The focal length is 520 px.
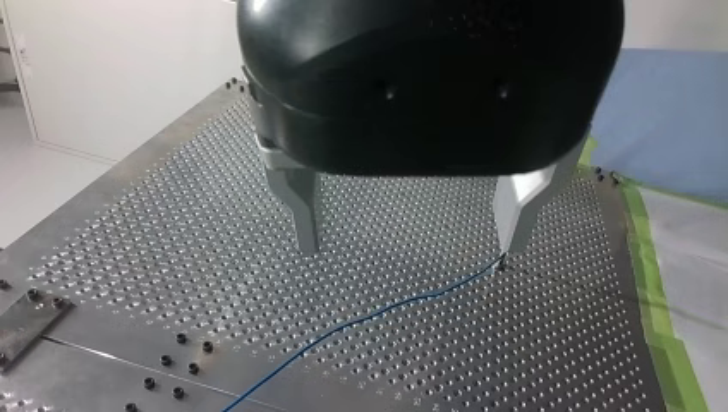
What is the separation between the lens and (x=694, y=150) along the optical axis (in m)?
1.135

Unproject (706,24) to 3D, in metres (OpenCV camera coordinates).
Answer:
(0.658, -0.386, 1.019)

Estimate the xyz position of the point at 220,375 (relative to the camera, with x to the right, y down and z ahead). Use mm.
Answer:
(-151, 155, 530)

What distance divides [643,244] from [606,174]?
0.758 feet

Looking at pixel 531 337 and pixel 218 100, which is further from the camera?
pixel 218 100

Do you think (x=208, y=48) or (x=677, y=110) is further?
(x=208, y=48)

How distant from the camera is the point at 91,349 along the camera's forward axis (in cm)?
52.9

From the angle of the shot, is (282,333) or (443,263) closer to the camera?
(282,333)

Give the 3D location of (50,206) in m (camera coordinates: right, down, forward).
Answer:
(-1.070, -0.052, 1.756)

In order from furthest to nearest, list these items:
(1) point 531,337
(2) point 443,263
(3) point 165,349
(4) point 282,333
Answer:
1. (2) point 443,263
2. (1) point 531,337
3. (4) point 282,333
4. (3) point 165,349

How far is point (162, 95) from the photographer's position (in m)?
1.748

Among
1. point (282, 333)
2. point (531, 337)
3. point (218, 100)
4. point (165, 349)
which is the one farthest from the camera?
point (218, 100)

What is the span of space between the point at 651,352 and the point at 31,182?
196.3 centimetres

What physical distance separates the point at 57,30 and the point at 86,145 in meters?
0.423

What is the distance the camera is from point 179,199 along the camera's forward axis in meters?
0.750

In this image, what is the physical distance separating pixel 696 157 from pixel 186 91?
1.463m

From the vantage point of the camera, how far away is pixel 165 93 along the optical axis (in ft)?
5.711

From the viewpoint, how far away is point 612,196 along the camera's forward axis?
3.170 ft

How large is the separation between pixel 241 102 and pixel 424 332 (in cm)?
64.3

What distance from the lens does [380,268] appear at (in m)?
0.700

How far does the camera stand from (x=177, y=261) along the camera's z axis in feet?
2.136

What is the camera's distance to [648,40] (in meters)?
1.057

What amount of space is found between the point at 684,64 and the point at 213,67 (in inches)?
50.21
